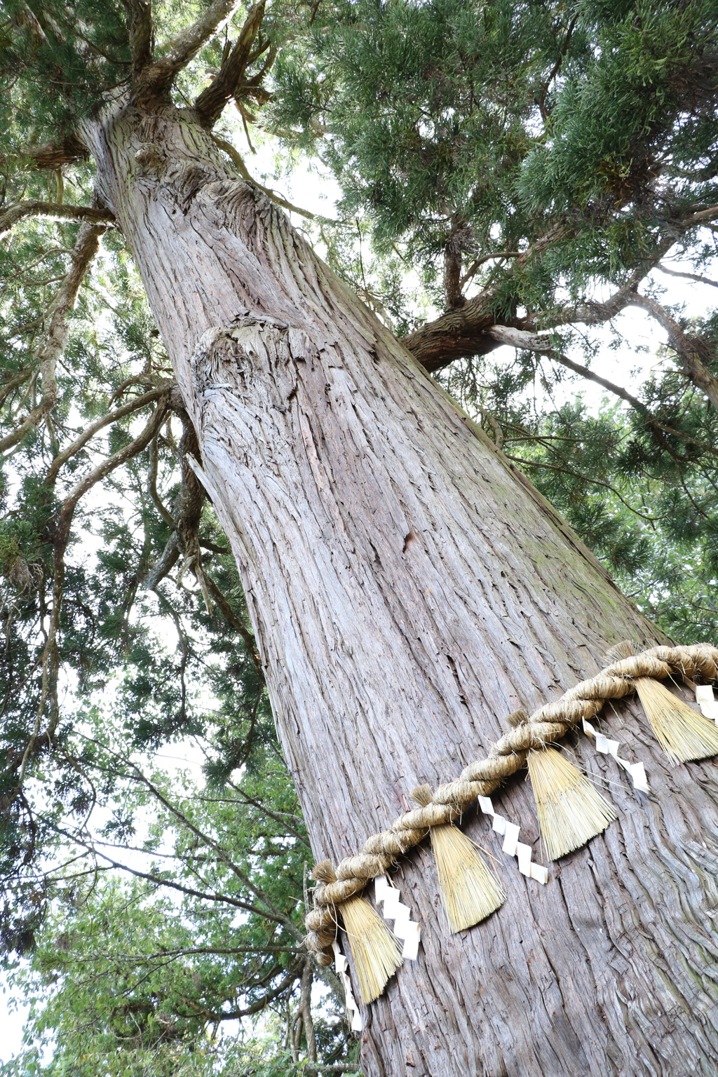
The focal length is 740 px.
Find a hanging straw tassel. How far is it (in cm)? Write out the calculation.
Pixel: (461, 874)
Edges: (423, 785), (480, 918)
Apparent size = sqrt((480 - 423)^2 + (918 - 785)^2) = 145 px
True size: about 36.0 cm
Distance from the camera = focal length * true size / apparent size = 740 * 36.0 / 145 = 183.7 cm
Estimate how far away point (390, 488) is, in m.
2.613
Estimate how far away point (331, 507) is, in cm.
264.9
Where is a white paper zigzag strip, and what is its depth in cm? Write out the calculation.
Pixel: (515, 843)
Edges: (480, 797), (545, 884)
Apparent size = sqrt((545 - 480)^2 + (884 - 797)^2) = 109 px
True size: about 26.5 cm
Distance from the camera = focal length * true size / apparent size = 740 * 26.5 / 109 = 179.9 cm
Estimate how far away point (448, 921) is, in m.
1.816
